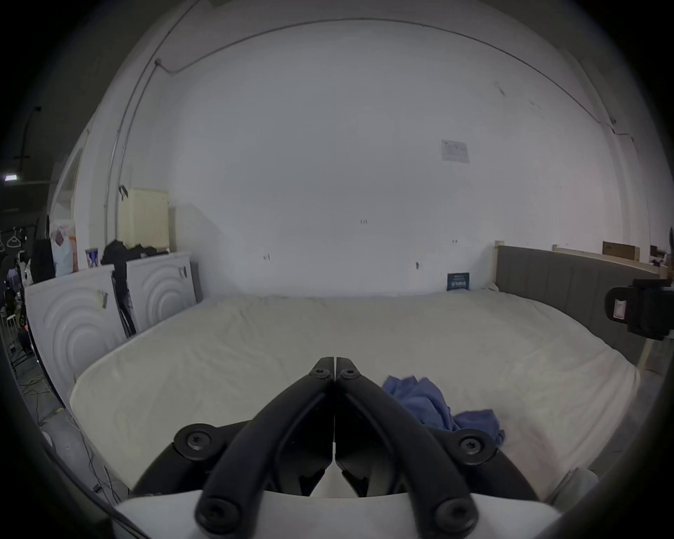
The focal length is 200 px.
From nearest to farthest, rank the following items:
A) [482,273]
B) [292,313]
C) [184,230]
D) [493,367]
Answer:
[493,367], [292,313], [482,273], [184,230]

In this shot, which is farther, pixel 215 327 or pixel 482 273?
pixel 482 273

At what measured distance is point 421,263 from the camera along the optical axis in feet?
3.959

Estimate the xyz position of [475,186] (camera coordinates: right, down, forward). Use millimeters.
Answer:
(954, -578, 1090)

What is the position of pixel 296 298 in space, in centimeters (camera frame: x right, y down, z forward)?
(-24.5, 16.6, 117.5)

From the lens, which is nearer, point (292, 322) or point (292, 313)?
point (292, 322)

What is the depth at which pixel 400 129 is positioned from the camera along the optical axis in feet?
3.503

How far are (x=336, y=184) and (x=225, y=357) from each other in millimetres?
1090

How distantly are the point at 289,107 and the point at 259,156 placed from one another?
0.430m

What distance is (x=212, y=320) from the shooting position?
811 mm

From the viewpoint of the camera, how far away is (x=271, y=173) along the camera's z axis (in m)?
1.182

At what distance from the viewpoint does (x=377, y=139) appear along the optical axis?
1.095 metres

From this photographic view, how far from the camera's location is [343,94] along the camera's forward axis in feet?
3.419

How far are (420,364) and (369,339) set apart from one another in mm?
211

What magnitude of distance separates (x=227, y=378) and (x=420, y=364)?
0.539 m

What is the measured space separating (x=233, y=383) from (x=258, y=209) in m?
1.095

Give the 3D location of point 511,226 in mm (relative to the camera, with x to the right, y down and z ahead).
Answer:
(1305, -330, 1104)

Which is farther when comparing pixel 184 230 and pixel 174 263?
pixel 184 230

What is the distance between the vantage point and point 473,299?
0.951 metres

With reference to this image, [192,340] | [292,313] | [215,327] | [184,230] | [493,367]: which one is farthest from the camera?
[184,230]

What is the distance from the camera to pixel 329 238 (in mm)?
1224

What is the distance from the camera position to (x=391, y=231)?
1190mm

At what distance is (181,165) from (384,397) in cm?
201.0
